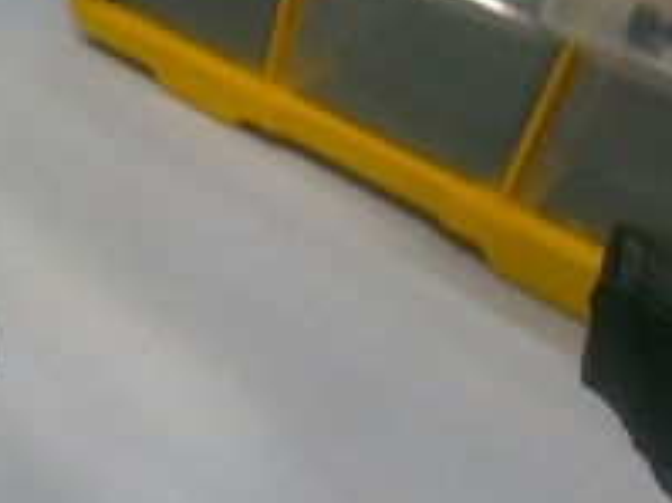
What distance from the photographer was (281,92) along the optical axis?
0.346 metres

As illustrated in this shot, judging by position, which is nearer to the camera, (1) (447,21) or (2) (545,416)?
(2) (545,416)

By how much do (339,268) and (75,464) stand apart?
132 mm

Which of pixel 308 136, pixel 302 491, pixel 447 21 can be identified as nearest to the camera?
pixel 302 491

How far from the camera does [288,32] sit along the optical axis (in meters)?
0.333

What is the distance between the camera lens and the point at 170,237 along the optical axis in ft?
0.917

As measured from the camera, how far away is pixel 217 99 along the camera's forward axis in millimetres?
356

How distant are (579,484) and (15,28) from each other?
35.8 cm

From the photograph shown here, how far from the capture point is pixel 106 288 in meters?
0.248

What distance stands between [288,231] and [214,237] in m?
0.032

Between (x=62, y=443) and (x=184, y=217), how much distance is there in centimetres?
11.9

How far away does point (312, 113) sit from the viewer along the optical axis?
1.109 feet

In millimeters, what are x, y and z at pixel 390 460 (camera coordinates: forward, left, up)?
(223, -15, -61)

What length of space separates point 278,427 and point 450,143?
0.490ft

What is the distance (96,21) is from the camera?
1.251ft

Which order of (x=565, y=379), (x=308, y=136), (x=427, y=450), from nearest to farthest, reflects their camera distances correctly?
(x=427, y=450) < (x=565, y=379) < (x=308, y=136)

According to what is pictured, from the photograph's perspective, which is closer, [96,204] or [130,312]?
[130,312]

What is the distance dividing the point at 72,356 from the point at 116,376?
0.016 metres

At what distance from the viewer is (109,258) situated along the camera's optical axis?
26.1 centimetres

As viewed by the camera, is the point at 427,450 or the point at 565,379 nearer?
the point at 427,450

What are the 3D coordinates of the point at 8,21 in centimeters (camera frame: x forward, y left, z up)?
(40.0, 19.1, 13.5)

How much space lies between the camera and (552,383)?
10.62 inches

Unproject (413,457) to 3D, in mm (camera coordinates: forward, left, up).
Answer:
(227, -22, -61)
